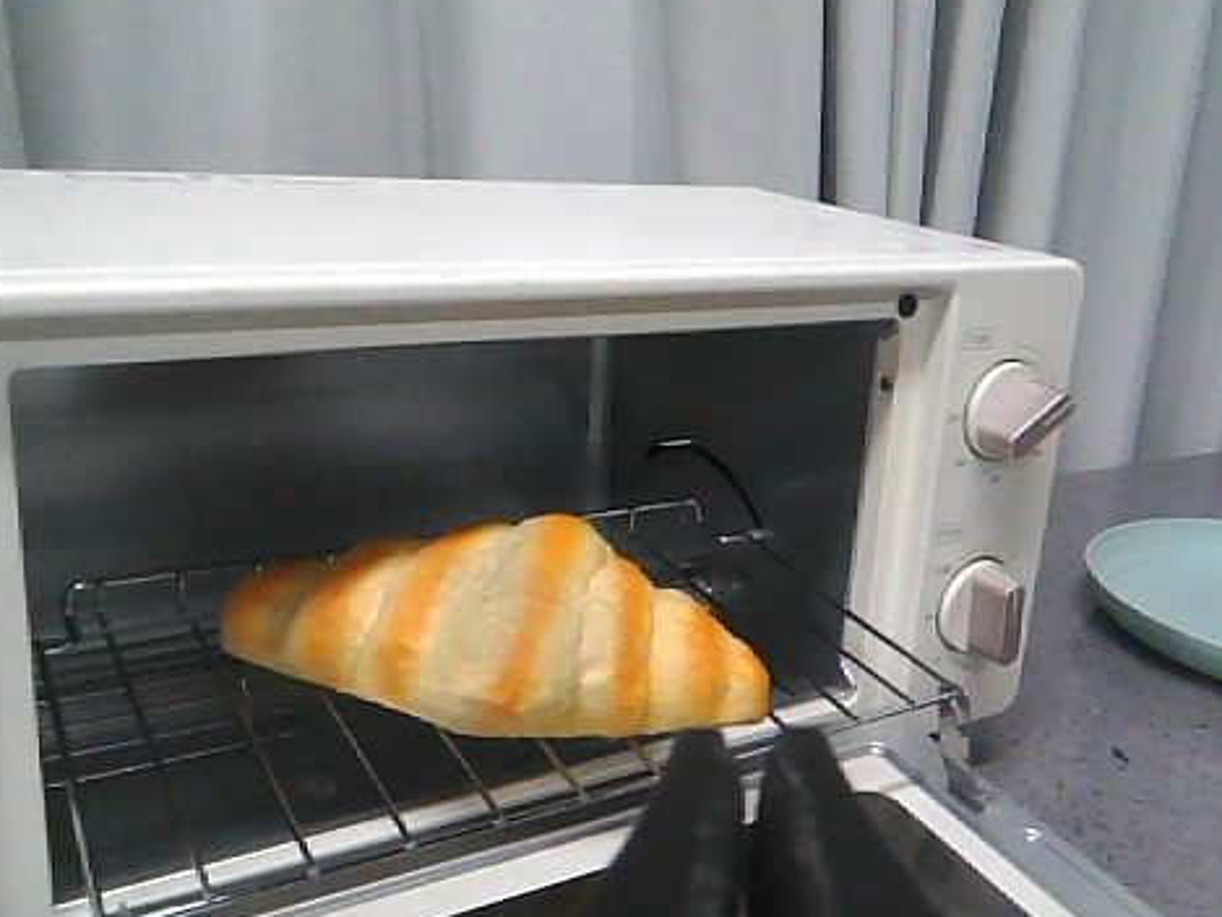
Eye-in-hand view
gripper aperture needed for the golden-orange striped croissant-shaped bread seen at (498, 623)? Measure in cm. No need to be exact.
6 cm
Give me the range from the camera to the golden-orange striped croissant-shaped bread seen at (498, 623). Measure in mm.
344 mm
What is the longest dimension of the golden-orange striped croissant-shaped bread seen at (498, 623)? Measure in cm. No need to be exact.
15 cm
